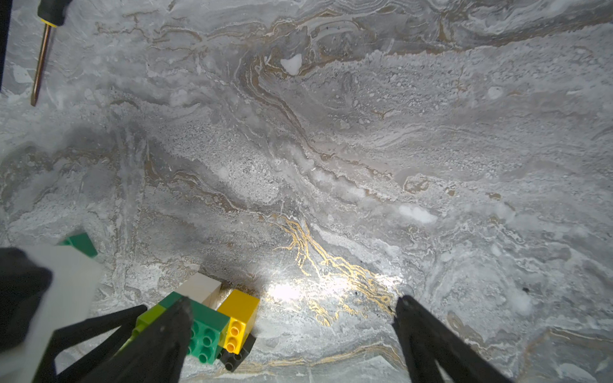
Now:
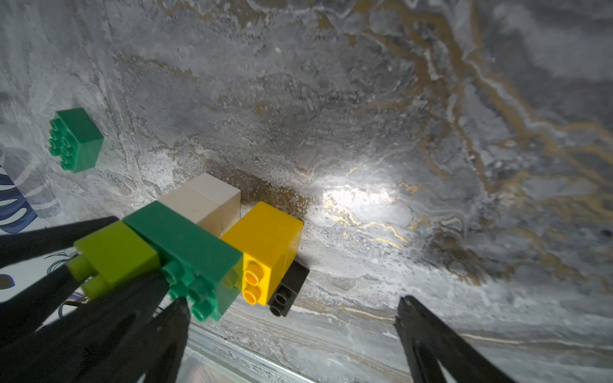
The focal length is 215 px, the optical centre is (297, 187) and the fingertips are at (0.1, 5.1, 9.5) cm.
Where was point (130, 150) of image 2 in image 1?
[123, 264]
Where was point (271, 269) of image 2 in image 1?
[245, 325]
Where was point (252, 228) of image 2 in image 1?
[233, 303]
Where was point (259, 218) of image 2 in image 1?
[236, 298]
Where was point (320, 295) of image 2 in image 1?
[258, 357]
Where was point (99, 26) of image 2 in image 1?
[135, 194]
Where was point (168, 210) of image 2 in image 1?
[182, 296]
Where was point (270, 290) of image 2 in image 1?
[242, 342]
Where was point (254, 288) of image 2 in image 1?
[234, 339]
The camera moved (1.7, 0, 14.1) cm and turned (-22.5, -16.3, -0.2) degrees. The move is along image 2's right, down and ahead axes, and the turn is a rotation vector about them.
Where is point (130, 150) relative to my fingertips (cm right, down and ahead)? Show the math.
Same point in image 1: (123, 264)
Lens distortion: small
Without the rotation = (123, 264) rotated by (22.5, 16.3, 0.2) degrees = (213, 171)
Parallax in x = 213 − 130 = 83 px
Pixels from centre = 213 − 297 = -84 px
Depth = (focal length × move right − pixels from centre × move ahead) / parallax = (215 × 1.7 − (-84) × 14.1) / 83 = (365.5 − (-1184.4)) / 83 = 1549.9 / 83 = 18.7 cm
Right of the camera ≈ -14.5 cm
Down from the camera ≈ -2.9 cm
From the fingertips = (right, down, depth) − fingertips = (-14.5, -2.9, 18.7) − (0.1, 5.1, 9.5) = (-14.6, -8.0, 9.2) cm
Would closing now pinch that exact spot? no
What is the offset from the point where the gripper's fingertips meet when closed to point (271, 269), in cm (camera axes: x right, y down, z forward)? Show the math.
Same point in image 1: (245, 325)
Lens distortion: small, but non-square pixels can throw off triangulation
Depth by eye ≈ 10.4 cm
Right of the camera ≈ -1.3 cm
Down from the camera ≈ 3.7 cm
From the fingertips = (right, down, depth) − fingertips = (-1.3, 3.7, 10.4) − (0.1, 5.1, 9.5) = (-1.4, -1.4, 0.9) cm
Would closing now pinch that exact spot? maybe
